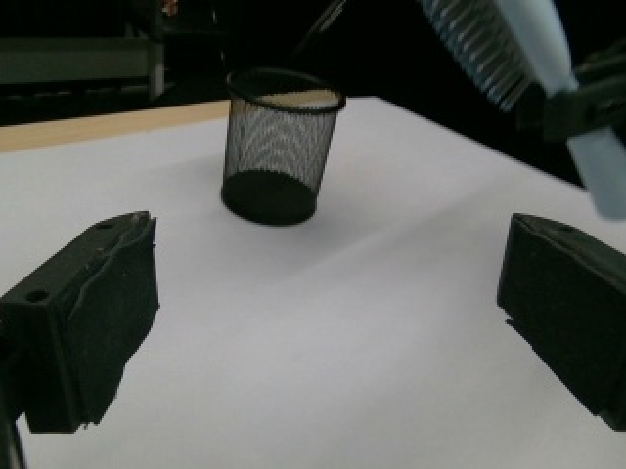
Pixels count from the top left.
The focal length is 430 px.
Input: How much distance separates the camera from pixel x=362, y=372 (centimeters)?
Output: From the viewpoint of this photo, pixel x=362, y=372 is 24.1cm away.
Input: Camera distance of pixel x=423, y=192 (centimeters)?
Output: From where the picture was taken, pixel x=423, y=192 is about 44.4cm away.
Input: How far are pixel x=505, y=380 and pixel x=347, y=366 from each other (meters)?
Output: In the real scene, pixel x=505, y=380 and pixel x=347, y=366 are separated by 0.099m, point to point.
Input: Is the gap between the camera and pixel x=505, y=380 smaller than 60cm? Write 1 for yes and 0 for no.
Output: 1
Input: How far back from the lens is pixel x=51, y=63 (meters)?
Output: Pixel x=51, y=63 is at a depth of 1.434m.
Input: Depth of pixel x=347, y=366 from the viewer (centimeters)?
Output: The z-distance from the camera to pixel x=347, y=366 is 24.2cm.
